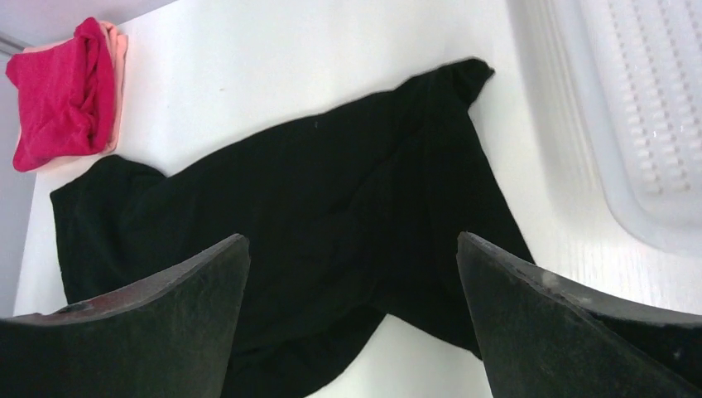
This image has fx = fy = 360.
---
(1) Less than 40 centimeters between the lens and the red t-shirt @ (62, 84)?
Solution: No
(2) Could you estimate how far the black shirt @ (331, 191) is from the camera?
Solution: Maybe 38.2 centimeters.
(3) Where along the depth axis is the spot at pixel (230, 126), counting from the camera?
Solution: About 46.5 centimeters from the camera.
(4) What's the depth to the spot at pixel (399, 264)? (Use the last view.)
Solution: About 33.2 centimeters from the camera.
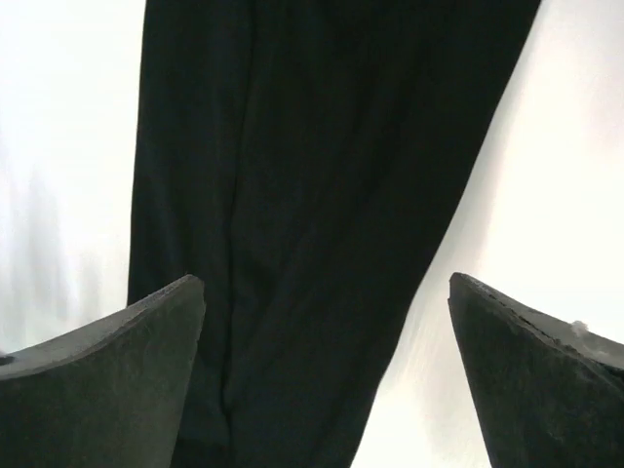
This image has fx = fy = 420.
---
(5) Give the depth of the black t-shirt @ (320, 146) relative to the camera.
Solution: 26.9 centimeters from the camera.
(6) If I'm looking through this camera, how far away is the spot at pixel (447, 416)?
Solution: 27.4 centimeters or so.
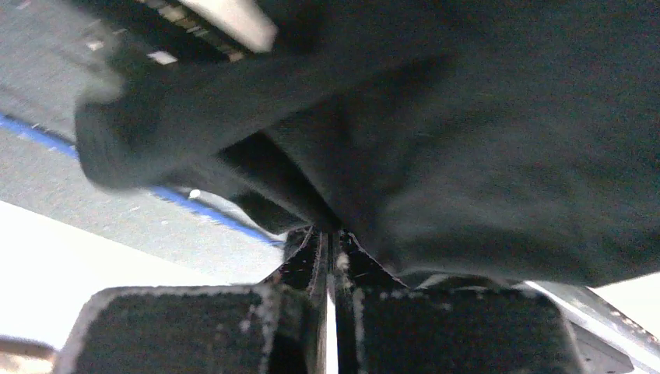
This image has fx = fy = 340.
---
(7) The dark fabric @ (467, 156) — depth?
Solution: 12.2 centimeters or so.
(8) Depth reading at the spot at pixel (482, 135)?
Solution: It's 11.7 centimeters away.
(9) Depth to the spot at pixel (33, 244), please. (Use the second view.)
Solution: Depth: 40.4 centimeters.
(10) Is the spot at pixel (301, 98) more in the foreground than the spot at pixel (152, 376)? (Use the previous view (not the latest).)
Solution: No
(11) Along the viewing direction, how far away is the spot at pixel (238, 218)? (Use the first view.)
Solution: Maybe 43.0 centimeters.
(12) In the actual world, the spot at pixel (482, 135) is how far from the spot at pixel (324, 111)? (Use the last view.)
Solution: approx 5.6 centimeters
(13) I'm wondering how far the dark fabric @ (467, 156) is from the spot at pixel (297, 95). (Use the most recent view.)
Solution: Best guess: 6.5 centimeters.
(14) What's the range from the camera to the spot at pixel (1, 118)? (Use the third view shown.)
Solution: 12.1 centimeters.
